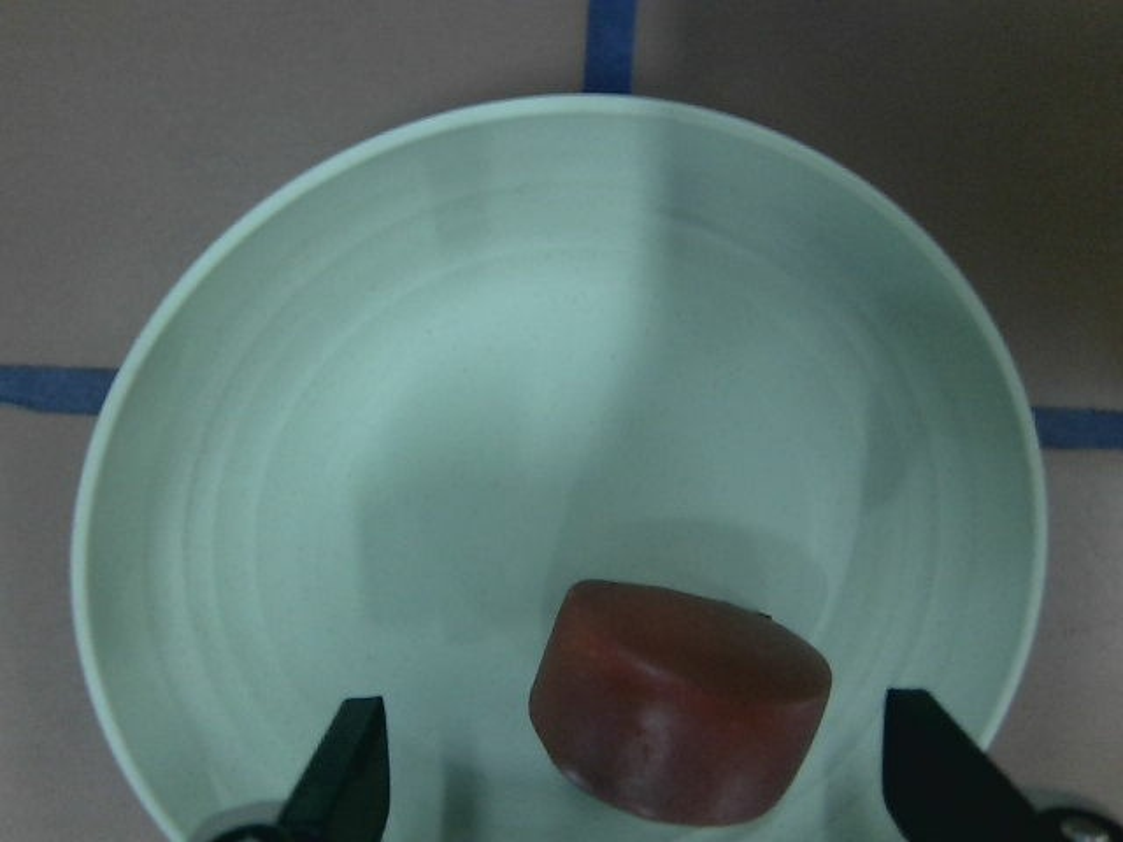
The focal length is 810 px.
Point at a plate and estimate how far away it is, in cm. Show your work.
Position in the image: (544, 342)
Opposite edges: (85, 469), (1039, 469)
Span in the image = 1039 - 85 = 954 px
Physical span ≈ 18.7 cm
Depth = focal length × physical span / span in the image = 810 × 18.7 / 954 = 15.9 cm
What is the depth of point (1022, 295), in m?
0.182
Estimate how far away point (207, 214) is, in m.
0.162
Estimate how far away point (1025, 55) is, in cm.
16.9
